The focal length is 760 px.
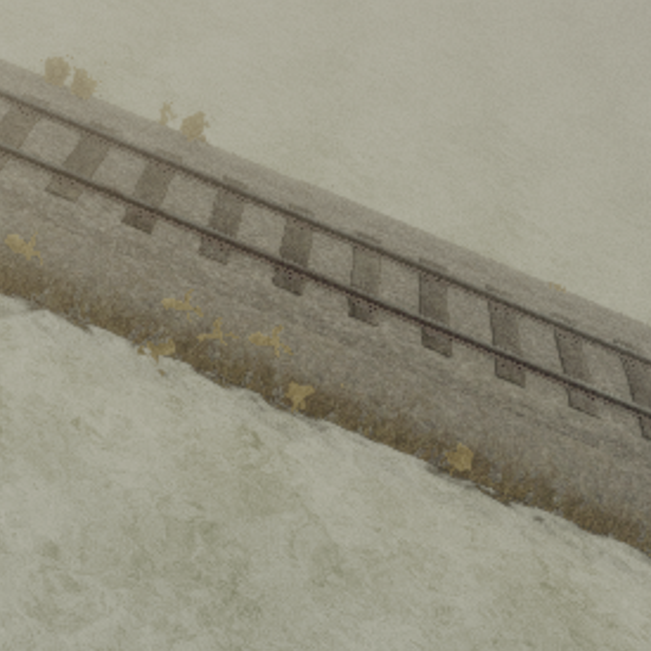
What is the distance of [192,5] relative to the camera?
877 inches

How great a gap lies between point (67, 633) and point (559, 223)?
17467 mm

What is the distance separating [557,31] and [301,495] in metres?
28.5

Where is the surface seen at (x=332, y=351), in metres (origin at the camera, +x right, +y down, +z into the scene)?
(0.01, 0.40, 13.01)

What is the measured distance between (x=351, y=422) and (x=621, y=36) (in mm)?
31441

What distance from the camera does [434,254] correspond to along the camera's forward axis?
16.4 meters

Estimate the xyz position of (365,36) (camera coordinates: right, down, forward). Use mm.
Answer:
(1210, -9889, 25997)

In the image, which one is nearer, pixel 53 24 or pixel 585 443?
pixel 585 443

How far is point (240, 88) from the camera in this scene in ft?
65.8

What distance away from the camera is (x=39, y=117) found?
1331cm

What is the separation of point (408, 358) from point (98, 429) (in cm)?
545

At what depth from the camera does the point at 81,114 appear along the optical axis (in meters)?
14.0

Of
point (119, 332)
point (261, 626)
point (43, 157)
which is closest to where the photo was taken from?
point (261, 626)

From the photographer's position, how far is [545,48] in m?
32.1

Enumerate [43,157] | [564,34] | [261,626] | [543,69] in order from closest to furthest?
[261,626], [43,157], [543,69], [564,34]

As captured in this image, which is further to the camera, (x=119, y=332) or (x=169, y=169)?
(x=169, y=169)

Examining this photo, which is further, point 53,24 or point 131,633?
point 53,24

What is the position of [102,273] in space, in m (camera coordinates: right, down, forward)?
(-3.63, -0.85, 11.80)

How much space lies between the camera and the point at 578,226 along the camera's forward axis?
22713mm

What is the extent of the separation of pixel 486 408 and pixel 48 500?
24.5 ft

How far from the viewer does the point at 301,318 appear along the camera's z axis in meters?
13.1

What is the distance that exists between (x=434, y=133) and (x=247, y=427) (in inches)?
533

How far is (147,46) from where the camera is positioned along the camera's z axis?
19511 mm
